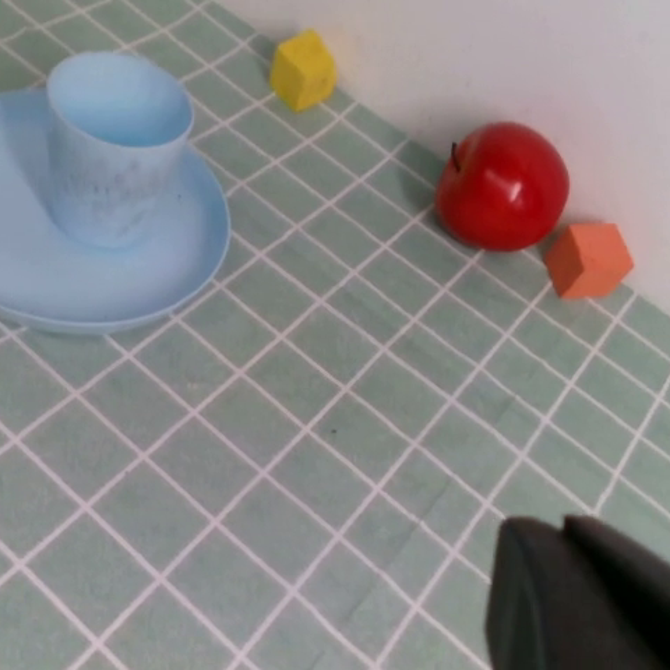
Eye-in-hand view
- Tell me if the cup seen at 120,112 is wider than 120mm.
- no
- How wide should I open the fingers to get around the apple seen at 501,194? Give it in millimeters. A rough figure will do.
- Somewhere near 79mm.
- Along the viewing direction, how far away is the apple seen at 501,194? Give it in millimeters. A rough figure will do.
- Looks like 532mm.
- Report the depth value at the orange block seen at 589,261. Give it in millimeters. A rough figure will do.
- The orange block seen at 589,261 sits about 551mm away.
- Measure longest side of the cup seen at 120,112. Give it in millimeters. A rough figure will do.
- Somewhere around 104mm.
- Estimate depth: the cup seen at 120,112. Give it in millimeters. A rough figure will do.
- Looks like 471mm.
